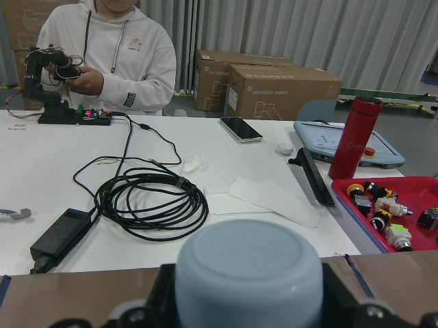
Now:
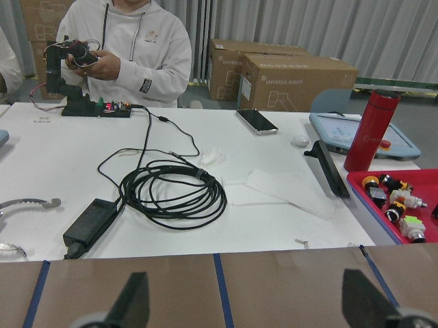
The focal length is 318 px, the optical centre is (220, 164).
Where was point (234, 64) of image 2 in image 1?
[220, 75]
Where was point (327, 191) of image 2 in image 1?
[312, 199]
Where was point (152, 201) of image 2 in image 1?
[129, 211]
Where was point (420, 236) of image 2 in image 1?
[406, 244]
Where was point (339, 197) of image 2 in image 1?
[323, 205]
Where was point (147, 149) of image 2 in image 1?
[127, 157]
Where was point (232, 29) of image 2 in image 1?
[218, 40]
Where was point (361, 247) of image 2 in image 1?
[346, 256]
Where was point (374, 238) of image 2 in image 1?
[359, 247]
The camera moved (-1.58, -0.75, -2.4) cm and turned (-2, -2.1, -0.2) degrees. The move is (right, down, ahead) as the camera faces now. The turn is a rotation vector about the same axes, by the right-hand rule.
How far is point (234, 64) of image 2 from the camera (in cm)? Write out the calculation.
Same point in image 1: (220, 75)
Lens distortion: small
With the camera's turn undone = (220, 75) rotated by (2, 2.1, 0.2) degrees = (232, 63)
Parallax in x = 232 - 234 = -2 px, too small to triangulate
Estimated depth ≈ 286.7 cm
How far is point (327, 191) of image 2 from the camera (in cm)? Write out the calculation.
Same point in image 1: (312, 199)
Lens distortion: small
With the camera's turn undone = (312, 199) rotated by (2, 2.1, 0.2) degrees = (324, 188)
Parallax in x = 324 - 327 = -3 px, too small to triangulate
Estimated depth ≈ 77.1 cm
